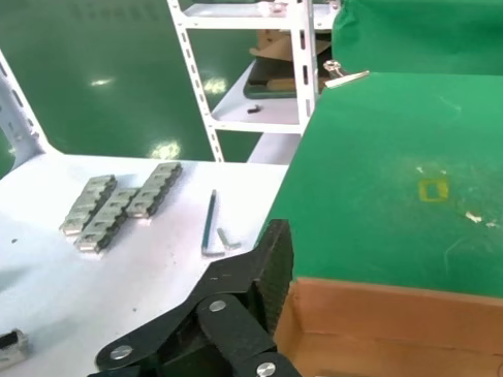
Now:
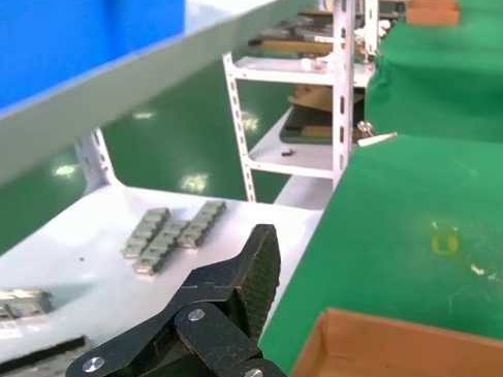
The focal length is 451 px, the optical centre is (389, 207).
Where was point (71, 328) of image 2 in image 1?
[1, 323]
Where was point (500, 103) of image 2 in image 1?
[480, 37]
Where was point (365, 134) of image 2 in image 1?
[332, 74]
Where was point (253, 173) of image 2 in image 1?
[218, 133]
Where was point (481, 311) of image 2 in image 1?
[482, 264]
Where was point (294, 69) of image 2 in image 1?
[251, 14]
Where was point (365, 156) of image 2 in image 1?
[334, 99]
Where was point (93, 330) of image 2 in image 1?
[27, 323]
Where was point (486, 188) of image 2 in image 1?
[475, 125]
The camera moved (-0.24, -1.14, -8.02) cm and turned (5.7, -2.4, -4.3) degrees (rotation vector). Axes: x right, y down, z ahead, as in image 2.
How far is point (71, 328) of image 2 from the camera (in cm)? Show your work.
Match in image 1: (1, 323)
Lens distortion: too large to triangulate
Depth ≈ 54.9 cm
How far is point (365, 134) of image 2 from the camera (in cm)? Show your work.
Match in image 1: (332, 74)
Lens distortion: small
Without the rotation = (332, 74) rotated by (-5.7, 2.4, 4.3) degrees = (360, 119)
Disparity in y = 119 - 134 = -15 px
Pixels from centre = 119 - 207 = -88 px
Depth = (focal length × move down - pixels from centre × move ahead) / disparity = (451 × (-1.14) - (-88) × (-8.02)) / (-15) = (-514.14 - 705.76) / (-15) = -1219.9 / (-15) = 81.3 cm
